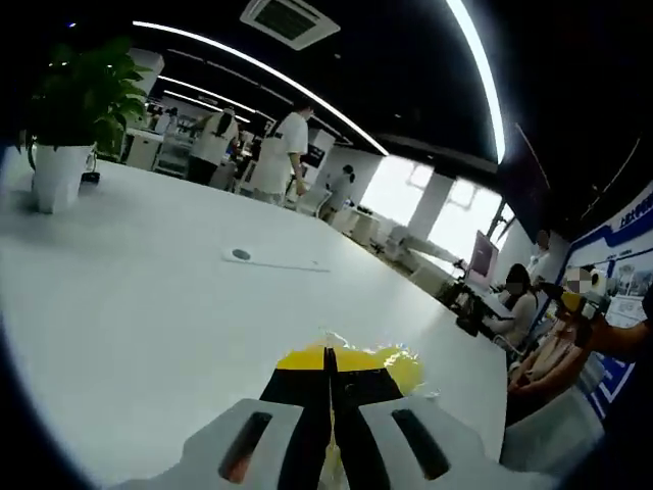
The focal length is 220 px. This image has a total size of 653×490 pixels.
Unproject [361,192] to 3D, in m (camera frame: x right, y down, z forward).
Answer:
(0.881, -1.479, 5.938)

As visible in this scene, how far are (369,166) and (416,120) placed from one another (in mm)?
2632

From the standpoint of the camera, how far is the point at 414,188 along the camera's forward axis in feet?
16.538

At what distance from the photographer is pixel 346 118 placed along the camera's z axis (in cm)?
411.7

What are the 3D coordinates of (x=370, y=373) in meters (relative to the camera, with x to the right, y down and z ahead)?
(0.016, 0.050, 0.073)

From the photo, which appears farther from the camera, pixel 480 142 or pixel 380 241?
pixel 380 241

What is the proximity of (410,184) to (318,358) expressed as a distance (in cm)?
566.4

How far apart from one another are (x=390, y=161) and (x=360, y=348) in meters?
6.010

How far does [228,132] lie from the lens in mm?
2051

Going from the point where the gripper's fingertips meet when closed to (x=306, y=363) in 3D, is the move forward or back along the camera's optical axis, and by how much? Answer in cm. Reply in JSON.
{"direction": "back", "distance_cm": 4.3}

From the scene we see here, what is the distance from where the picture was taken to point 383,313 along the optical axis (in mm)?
464

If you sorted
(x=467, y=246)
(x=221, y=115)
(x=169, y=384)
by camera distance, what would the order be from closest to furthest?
(x=169, y=384) → (x=221, y=115) → (x=467, y=246)

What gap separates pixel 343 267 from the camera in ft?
2.105

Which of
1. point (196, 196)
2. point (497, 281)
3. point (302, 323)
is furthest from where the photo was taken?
point (497, 281)

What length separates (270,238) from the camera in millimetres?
594

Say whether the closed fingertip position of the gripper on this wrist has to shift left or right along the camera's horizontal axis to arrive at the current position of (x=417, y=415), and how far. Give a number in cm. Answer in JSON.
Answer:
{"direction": "right", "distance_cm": 2.7}

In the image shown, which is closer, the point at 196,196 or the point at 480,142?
the point at 196,196

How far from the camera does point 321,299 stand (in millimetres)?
409

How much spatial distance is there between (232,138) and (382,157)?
4.589 metres

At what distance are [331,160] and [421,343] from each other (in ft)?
23.079

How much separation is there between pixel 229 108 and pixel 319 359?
109.35 inches

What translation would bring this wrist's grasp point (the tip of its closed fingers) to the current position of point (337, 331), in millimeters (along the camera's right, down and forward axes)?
(13, 89, 205)

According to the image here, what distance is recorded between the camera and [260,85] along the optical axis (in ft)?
12.969

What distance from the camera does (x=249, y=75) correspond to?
11.664 feet

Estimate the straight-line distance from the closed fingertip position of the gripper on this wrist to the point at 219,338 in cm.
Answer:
15.8

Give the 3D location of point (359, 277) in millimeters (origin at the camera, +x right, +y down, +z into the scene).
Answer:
(86, 96, 632)

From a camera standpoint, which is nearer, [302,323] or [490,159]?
[302,323]
